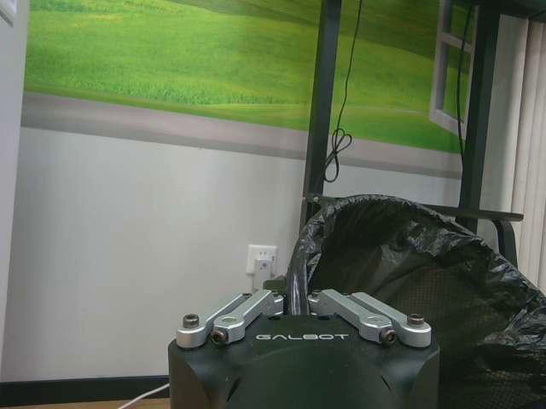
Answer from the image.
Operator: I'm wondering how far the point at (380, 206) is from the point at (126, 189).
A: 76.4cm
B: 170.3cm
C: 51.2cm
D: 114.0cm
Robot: A: 76.4cm
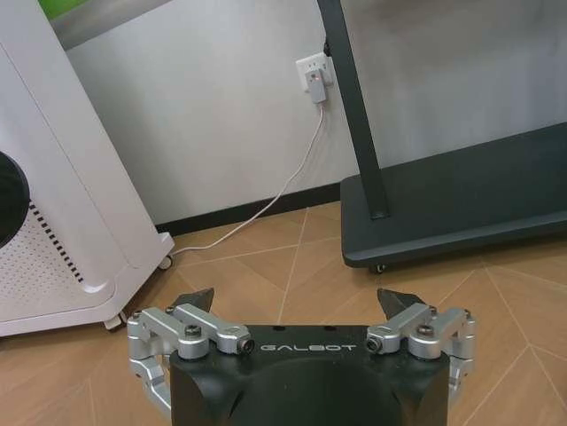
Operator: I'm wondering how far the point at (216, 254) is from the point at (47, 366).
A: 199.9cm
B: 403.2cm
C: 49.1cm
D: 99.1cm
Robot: C: 49.1cm
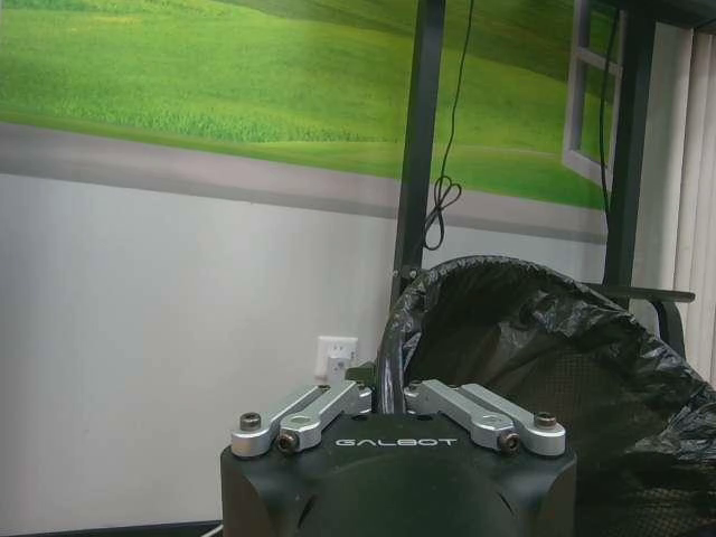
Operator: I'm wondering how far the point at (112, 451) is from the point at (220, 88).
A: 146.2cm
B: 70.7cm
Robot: B: 70.7cm
